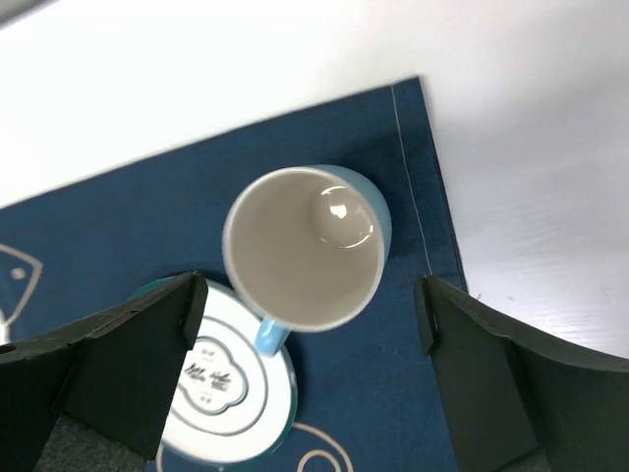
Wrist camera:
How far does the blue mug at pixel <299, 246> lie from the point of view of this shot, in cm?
25.5
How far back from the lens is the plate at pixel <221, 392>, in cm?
34.4
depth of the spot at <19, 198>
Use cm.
36.3
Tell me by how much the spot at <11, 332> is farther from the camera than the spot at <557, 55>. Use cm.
17.5
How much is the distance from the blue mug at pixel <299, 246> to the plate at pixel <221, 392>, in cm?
17.8
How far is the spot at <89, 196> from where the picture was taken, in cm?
34.0
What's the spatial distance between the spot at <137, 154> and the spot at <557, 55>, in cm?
31.2
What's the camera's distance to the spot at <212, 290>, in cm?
31.4
